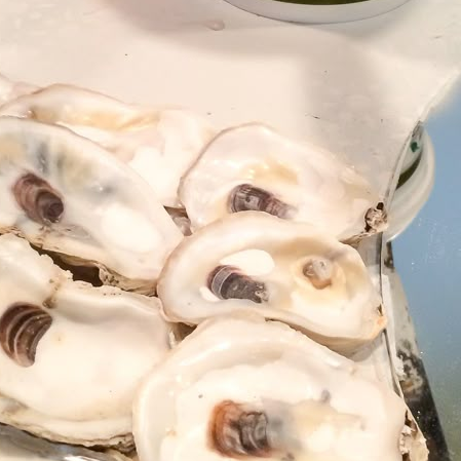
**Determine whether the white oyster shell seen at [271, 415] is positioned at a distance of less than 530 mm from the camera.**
Yes.

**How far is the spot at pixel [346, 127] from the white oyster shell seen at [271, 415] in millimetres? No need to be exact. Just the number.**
133

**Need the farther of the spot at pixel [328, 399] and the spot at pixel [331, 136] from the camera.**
spot at pixel [331, 136]

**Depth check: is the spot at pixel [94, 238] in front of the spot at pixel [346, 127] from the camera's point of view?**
Yes.

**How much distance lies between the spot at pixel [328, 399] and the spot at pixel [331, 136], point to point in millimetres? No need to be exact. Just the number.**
120

